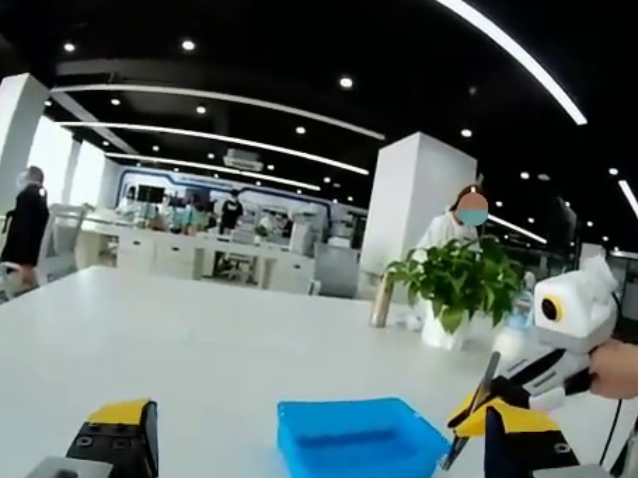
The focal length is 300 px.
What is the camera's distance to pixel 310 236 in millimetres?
3403

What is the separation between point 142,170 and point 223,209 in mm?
2022

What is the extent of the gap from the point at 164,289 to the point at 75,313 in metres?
0.378

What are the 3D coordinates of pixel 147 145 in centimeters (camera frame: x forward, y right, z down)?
(488.7, -332.5, -190.2)

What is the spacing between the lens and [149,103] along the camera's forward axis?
3.384 meters

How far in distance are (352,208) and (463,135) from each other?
250.7 cm

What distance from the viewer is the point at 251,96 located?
3.190 m

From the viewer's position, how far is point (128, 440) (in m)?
0.060

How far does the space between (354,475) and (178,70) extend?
140.62 inches

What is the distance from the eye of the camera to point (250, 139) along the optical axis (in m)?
4.653

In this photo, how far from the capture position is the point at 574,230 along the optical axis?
1.454m

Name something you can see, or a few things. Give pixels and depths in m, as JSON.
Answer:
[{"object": "blue container", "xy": [362, 447], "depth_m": 0.293}, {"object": "white table", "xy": [140, 363], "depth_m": 0.383}]

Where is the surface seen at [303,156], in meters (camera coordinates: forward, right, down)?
(4.982, -0.267, -1.434)

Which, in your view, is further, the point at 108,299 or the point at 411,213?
the point at 411,213

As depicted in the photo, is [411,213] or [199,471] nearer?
[199,471]

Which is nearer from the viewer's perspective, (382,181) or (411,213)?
(411,213)

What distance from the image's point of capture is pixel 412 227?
10.091 ft

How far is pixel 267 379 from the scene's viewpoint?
444 mm
